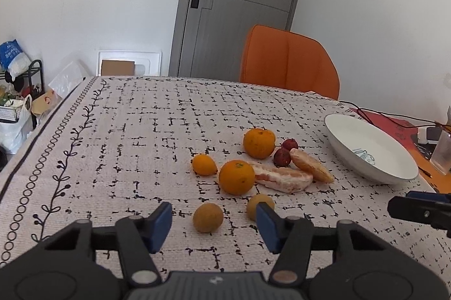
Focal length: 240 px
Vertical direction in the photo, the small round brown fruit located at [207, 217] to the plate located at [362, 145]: up.
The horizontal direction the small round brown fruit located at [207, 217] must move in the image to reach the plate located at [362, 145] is right.
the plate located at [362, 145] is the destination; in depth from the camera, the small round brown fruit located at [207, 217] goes farther
